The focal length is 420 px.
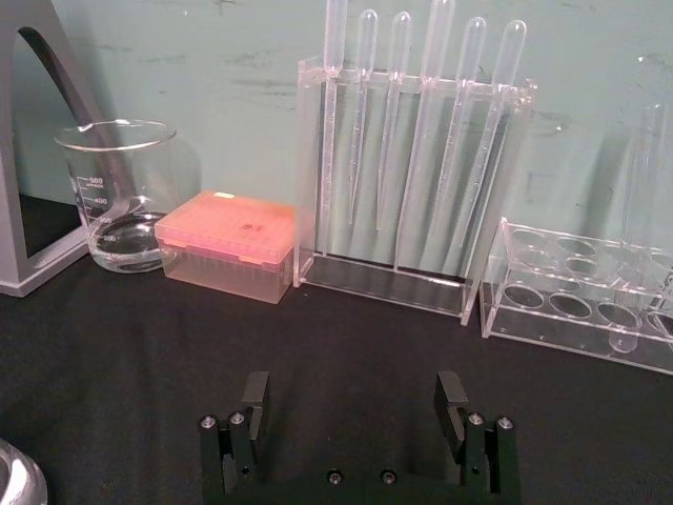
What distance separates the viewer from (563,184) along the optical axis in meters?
0.339

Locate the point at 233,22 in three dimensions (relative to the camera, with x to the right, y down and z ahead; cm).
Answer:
(-8.3, -19.2, 34.2)

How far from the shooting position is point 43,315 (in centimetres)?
32.0

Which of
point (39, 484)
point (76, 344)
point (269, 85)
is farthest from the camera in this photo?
point (269, 85)

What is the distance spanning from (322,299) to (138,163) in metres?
0.187

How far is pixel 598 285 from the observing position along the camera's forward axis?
293 mm

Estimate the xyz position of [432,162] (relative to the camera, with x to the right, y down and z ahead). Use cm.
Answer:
(8.4, -7.6, 35.0)

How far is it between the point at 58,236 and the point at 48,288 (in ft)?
0.310

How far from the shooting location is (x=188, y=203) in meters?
0.386

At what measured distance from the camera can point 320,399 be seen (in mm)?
269

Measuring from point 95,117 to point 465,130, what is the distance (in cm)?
33.2

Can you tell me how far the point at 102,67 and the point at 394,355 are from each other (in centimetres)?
37.8

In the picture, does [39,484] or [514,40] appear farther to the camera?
[514,40]

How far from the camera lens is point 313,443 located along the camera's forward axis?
0.241m

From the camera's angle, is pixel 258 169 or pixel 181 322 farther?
pixel 258 169

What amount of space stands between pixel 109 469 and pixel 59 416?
54mm

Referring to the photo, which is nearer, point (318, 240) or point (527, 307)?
point (527, 307)

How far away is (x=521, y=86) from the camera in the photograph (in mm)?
311

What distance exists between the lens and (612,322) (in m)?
0.312

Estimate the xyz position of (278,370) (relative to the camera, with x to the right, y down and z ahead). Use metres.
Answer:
(-0.039, 0.082, 0.287)

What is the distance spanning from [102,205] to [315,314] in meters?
0.198

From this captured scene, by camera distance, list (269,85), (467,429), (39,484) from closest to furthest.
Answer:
(467,429) < (39,484) < (269,85)

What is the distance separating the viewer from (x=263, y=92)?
14.40 inches
